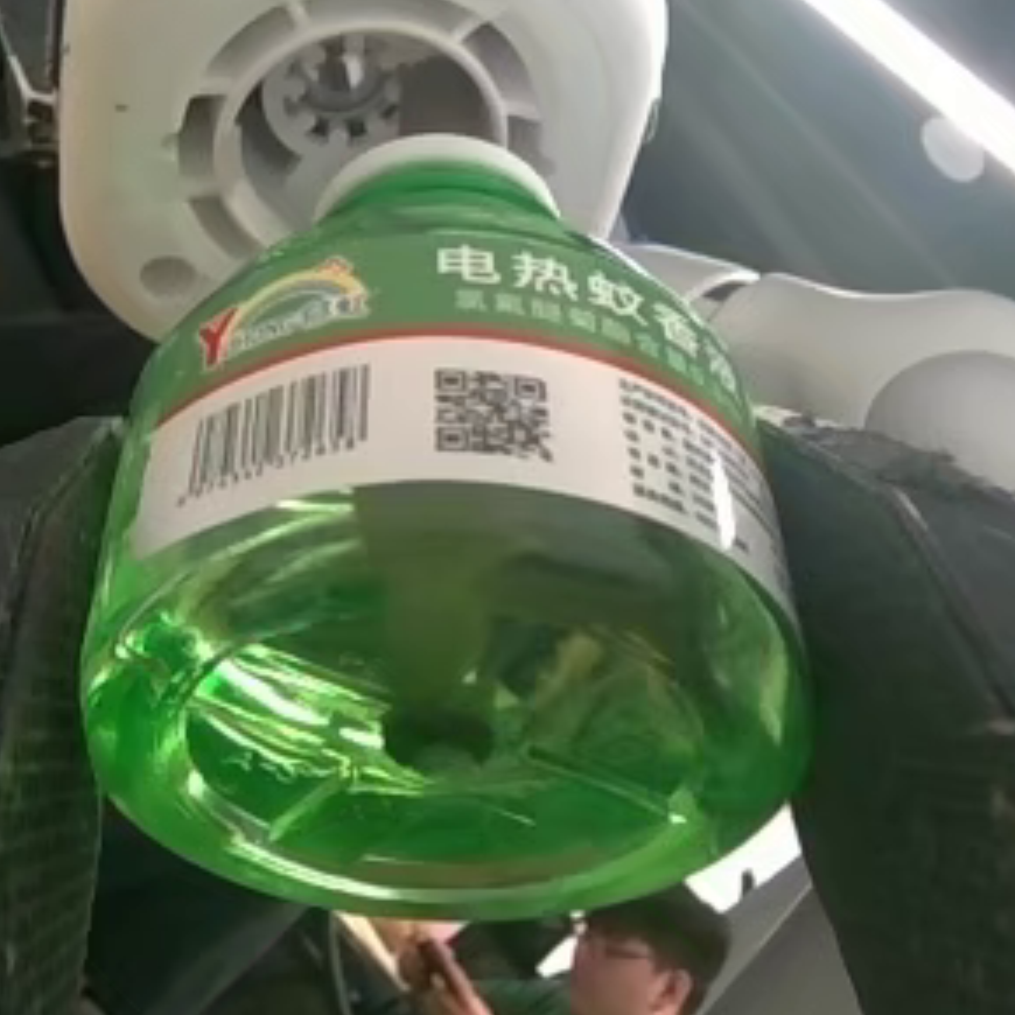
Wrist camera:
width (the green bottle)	0.039m
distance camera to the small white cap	0.116m
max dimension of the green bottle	0.060m
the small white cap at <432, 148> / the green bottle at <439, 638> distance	0.051m
